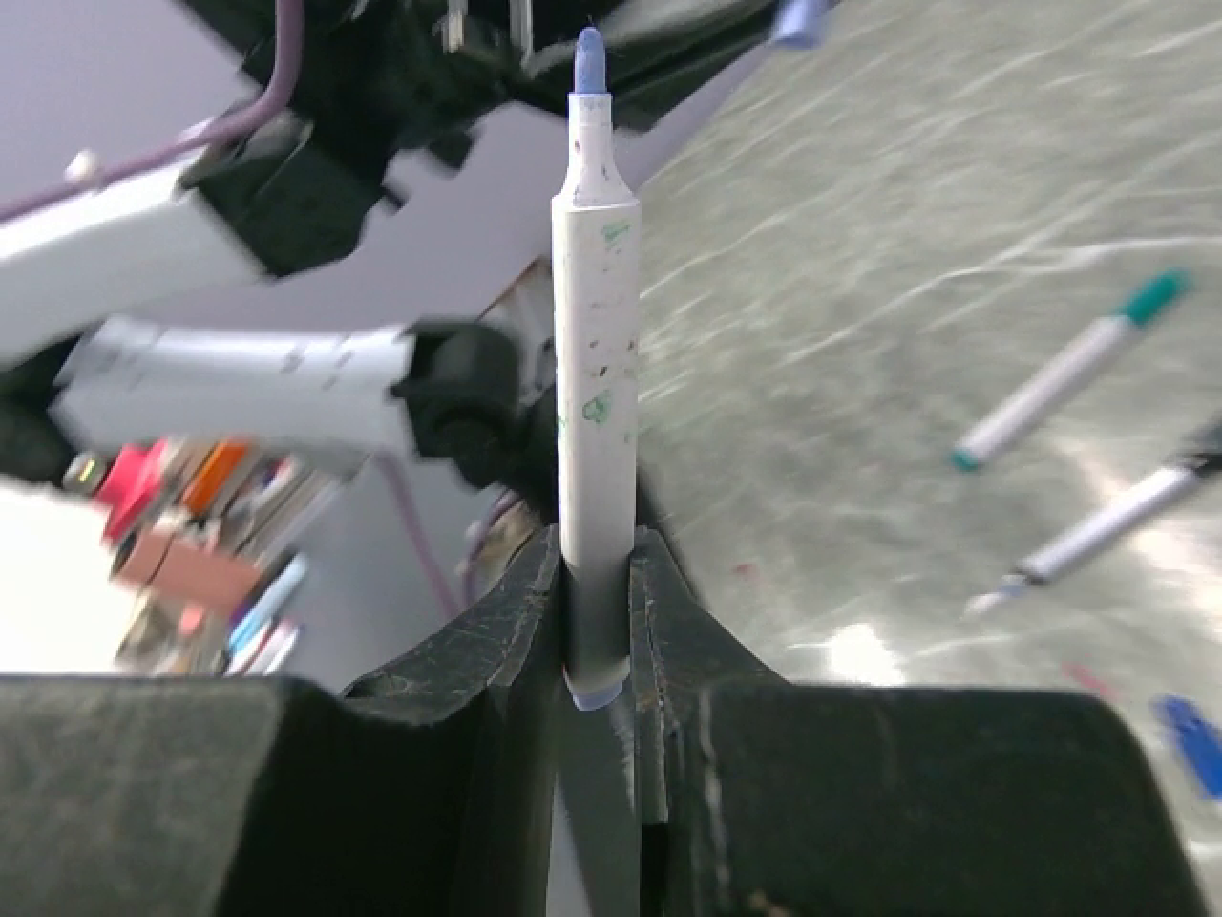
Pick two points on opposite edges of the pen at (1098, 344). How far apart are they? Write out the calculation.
Actual span ≈ 12.6 cm
Edge pixels: (959, 469), (1181, 271)
Apparent span = sqrt((1181 - 959)^2 + (469 - 271)^2) = 297 px
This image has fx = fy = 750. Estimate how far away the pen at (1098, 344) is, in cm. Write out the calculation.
Depth = focal length * actual span / apparent span = 750 * 12.6 / 297 = 31.8 cm
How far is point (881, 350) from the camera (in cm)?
42.0
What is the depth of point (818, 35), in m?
0.188
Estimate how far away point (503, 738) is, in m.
0.070
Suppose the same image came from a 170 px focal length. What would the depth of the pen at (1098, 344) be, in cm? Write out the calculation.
Depth = focal length * actual span / apparent span = 170 * 12.6 / 297 = 7.2 cm
